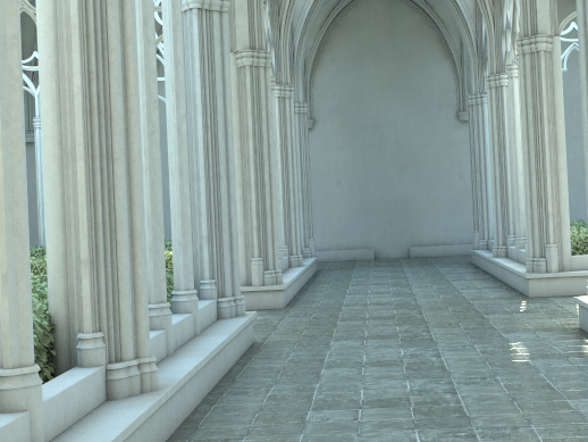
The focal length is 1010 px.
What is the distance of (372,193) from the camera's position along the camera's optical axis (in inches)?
1125

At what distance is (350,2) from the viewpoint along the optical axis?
2847 cm

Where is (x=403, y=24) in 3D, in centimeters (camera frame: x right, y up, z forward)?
(312, 560, 2843)

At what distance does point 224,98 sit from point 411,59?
58.2ft

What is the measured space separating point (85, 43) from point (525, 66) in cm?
1045

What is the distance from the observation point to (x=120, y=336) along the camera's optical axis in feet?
22.4

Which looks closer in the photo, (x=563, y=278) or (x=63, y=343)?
(x=63, y=343)

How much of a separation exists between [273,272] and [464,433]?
944 centimetres

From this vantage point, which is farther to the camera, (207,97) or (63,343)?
(207,97)

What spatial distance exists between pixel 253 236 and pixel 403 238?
43.4ft

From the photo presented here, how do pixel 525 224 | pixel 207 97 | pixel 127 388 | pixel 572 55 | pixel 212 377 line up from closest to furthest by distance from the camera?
1. pixel 127 388
2. pixel 212 377
3. pixel 207 97
4. pixel 525 224
5. pixel 572 55

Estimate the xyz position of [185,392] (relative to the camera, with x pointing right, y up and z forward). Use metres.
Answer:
(-0.82, -1.30, 7.76)

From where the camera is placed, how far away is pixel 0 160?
5217 mm

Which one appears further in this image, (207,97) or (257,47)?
(257,47)

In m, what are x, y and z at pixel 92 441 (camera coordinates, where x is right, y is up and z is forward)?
(-1.07, -1.17, 5.49)

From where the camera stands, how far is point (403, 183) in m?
28.5

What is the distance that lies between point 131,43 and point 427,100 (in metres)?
22.2

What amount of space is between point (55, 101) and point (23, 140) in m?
1.59

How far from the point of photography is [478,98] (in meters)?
23.6

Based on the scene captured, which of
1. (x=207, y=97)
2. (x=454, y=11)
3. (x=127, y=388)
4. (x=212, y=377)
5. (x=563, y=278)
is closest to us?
(x=127, y=388)

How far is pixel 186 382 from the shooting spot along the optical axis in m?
7.82

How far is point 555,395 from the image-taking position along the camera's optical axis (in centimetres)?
774

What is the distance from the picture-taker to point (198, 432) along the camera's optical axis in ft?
23.7
